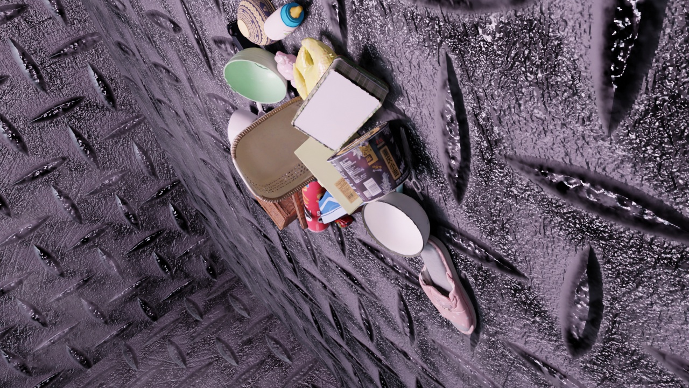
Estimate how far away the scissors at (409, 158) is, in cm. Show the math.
Edge pixels: (399, 127), (423, 200)
Physical size across the line of sight ≈ 14.7 cm
Size in the image = √((423 − 399)² + (200 − 127)²) = 77 px
Focal length ≈ 490 px
Depth = focal length × physical size ÷ size in the image = 490 × 14.7 ÷ 77 = 93.5 cm
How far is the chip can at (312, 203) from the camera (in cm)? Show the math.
Edge pixels: (313, 180), (317, 232)
Physical size across the line of sight ≈ 14.5 cm
Size in the image = √((317 − 313)² + (232 − 180)²) = 52 px
Depth = focal length × physical size ÷ size in the image = 490 × 14.5 ÷ 52 = 136.6 cm
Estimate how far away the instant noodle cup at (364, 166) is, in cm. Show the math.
Edge pixels: (335, 169), (399, 125)
Physical size across the line of sight ≈ 14.7 cm
Size in the image = √((399 − 335)² + (169 − 125)²) = 78 px
Depth = focal length × physical size ÷ size in the image = 490 × 14.7 ÷ 78 = 92.3 cm
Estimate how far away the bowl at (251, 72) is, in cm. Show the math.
Edge pixels: (226, 80), (287, 80)
Physical size across the line of sight ≈ 14.3 cm
Size in the image = 287 − 226 = 61 px
Depth = focal length × physical size ÷ size in the image = 490 × 14.3 ÷ 61 = 114.9 cm
